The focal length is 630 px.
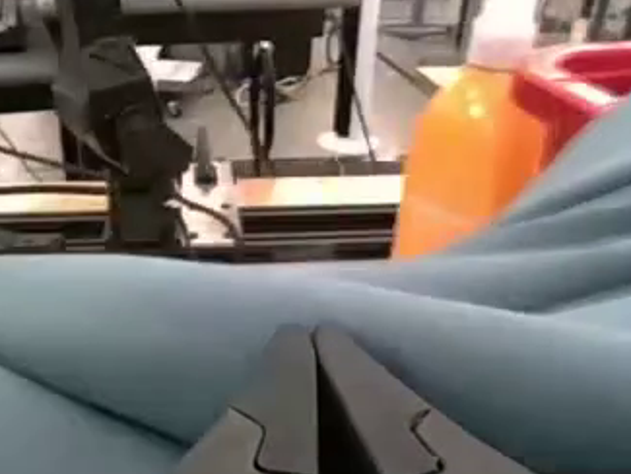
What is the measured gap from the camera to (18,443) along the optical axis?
0.398ft

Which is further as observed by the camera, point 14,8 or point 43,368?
point 14,8

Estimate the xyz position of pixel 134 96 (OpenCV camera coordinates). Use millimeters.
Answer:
(-131, -101, 439)

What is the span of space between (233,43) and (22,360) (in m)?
0.824

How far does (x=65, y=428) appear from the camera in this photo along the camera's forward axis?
0.124m

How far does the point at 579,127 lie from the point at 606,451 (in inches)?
7.25

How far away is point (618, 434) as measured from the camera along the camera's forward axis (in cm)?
11.2

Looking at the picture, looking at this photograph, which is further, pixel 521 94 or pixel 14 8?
pixel 14 8

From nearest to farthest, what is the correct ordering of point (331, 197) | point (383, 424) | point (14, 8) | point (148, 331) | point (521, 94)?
point (383, 424) → point (148, 331) → point (521, 94) → point (331, 197) → point (14, 8)

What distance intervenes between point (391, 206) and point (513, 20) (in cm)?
26.1

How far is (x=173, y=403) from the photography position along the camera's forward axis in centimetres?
12.1

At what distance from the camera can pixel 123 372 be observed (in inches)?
4.84

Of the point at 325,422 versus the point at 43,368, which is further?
the point at 43,368

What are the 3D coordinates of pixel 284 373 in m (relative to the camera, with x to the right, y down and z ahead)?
(-0.004, 0.018, 0.082)

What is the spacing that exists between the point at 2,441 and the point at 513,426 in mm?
100

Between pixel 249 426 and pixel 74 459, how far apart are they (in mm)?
73

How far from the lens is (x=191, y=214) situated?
1.798 ft

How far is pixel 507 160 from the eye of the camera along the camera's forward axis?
344 mm

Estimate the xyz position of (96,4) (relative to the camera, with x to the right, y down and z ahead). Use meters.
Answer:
(-0.152, -0.160, 0.417)

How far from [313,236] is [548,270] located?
0.392m

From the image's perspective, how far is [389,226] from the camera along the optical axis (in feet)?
1.902

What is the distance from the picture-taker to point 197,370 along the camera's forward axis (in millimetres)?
121

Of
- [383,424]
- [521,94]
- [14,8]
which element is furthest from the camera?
[14,8]
